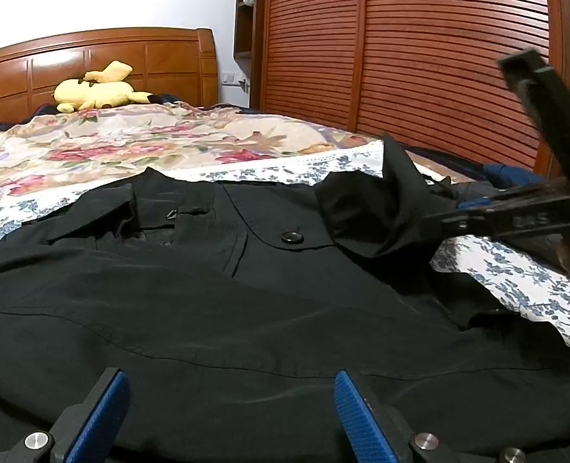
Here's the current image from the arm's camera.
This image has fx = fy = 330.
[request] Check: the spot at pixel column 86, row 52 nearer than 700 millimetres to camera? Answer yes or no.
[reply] no
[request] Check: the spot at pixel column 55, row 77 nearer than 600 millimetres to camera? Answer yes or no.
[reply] no
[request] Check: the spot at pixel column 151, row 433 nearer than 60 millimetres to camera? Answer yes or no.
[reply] no
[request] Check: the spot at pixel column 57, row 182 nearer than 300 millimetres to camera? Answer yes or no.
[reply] no
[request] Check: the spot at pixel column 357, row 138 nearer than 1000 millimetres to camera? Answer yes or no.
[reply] yes
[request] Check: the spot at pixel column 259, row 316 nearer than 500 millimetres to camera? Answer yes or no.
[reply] yes
